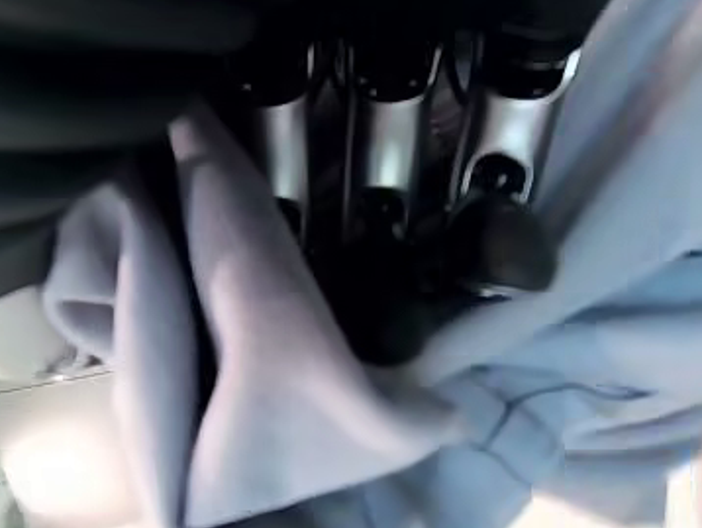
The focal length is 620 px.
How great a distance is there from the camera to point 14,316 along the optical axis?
0.608ft

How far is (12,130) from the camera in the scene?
12.6cm

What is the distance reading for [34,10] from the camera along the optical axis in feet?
0.358

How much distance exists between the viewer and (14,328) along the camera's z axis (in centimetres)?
18.6
